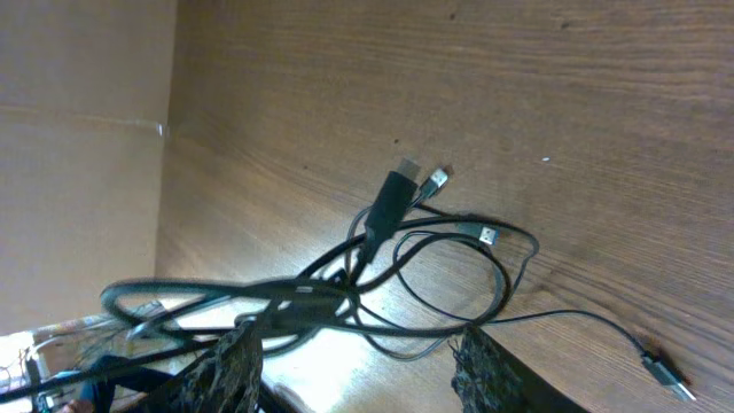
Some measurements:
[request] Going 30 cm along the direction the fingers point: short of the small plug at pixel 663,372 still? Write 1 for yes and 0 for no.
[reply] 0
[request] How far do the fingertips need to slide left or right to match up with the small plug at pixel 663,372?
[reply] Right by 20.3 cm.
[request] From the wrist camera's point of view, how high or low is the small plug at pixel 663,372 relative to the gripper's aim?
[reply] Down by 13.6 cm.
